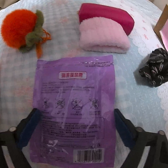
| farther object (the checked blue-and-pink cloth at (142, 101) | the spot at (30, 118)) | checked blue-and-pink cloth at (142, 101) |
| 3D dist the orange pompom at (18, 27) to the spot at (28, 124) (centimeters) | 12.9 |
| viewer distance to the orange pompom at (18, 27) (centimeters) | 8.8 |
